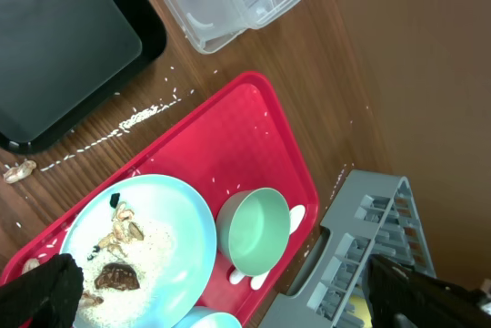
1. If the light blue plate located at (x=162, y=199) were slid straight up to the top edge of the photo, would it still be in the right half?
no
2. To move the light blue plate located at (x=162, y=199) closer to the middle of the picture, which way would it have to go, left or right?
right
